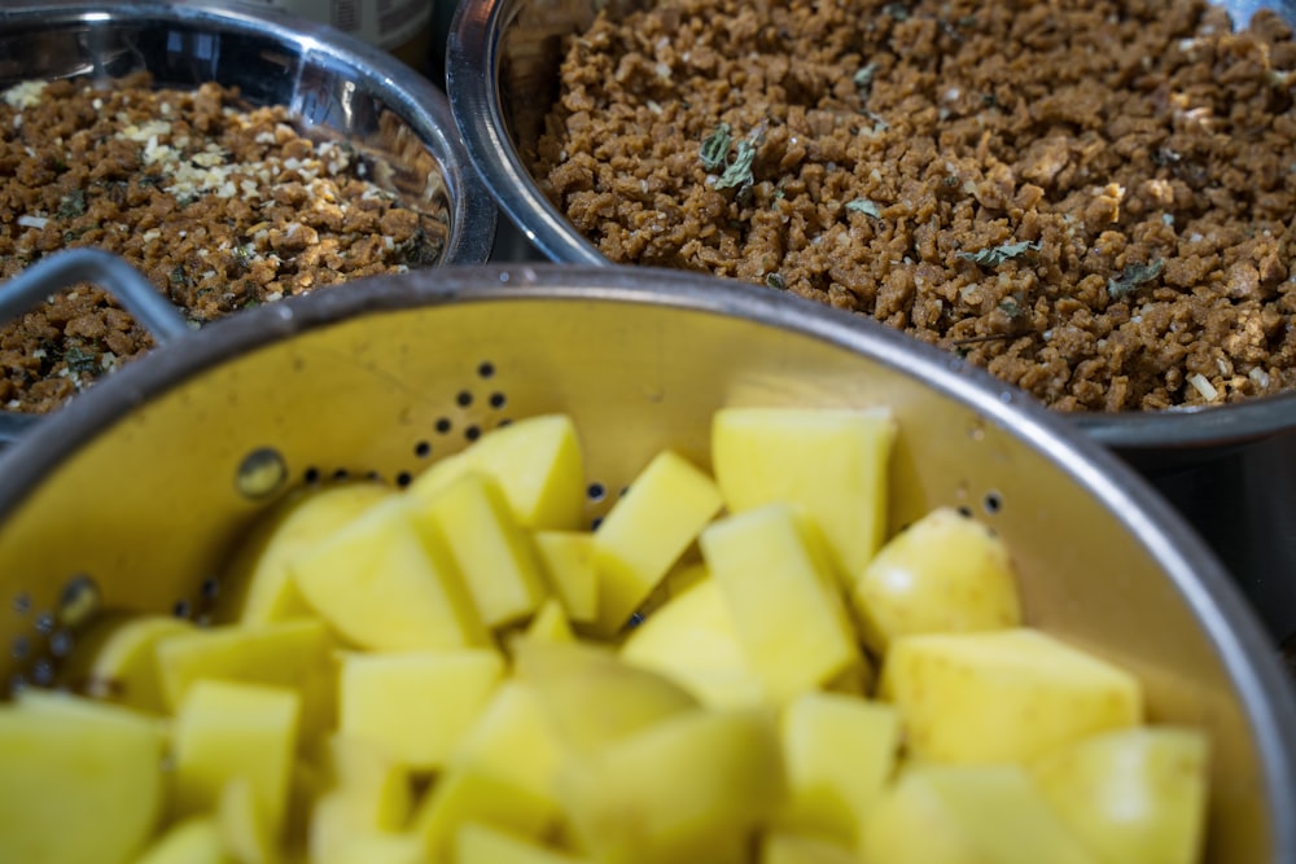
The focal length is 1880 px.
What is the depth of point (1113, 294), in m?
0.459
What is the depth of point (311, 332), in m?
0.315
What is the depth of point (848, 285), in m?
0.442
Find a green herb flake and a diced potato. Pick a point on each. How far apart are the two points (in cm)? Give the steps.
Green herb flake: at (999, 253), depth ≈ 44.7 cm
Diced potato: at (1003, 696), depth ≈ 30.0 cm
Difference across the image ≈ 8.9 cm
Depth difference = 44.7 − 30.0 = 14.7 cm
Total distance = √(difference across the image² + depth difference²) = √(8.9² + 14.7²) = 17.2 cm
